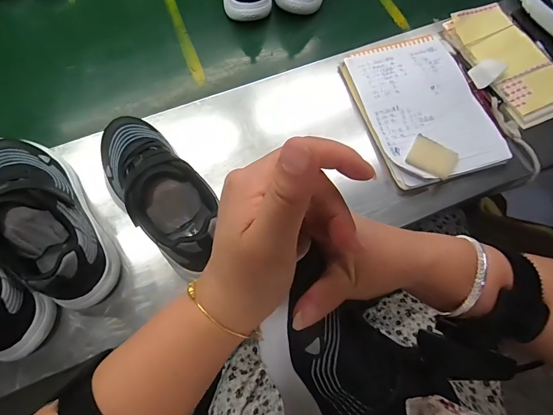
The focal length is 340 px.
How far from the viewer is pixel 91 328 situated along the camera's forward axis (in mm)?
361

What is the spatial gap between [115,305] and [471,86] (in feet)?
1.736

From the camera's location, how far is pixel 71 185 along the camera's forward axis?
0.381 meters

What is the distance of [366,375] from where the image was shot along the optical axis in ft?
0.790

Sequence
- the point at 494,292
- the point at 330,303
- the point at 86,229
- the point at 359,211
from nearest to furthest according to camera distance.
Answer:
the point at 330,303 < the point at 494,292 < the point at 86,229 < the point at 359,211

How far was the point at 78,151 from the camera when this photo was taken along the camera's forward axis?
0.428 meters

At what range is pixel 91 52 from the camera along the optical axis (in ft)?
1.669

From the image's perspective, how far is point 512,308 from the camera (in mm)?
244

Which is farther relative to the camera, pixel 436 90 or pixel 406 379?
pixel 436 90

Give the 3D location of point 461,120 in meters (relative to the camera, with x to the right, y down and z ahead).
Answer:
(0.242, -0.116, 0.451)

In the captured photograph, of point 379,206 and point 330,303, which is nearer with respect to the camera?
point 330,303

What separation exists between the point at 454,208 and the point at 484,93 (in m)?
0.220

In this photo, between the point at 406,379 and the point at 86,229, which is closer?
the point at 406,379

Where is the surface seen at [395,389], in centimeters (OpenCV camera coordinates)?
(8.1, 12.5, 24.4)

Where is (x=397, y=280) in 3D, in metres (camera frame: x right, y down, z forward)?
(0.078, 0.047, 0.226)

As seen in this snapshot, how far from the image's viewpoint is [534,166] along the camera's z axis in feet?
1.456

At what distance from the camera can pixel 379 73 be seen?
0.461 m

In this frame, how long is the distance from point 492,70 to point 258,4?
0.348 m

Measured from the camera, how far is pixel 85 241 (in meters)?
0.321

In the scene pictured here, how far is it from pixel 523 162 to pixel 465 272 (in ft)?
0.985

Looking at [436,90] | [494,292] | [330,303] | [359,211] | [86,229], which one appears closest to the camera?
[330,303]

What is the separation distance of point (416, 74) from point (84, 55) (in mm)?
497

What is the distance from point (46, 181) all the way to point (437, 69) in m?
0.505
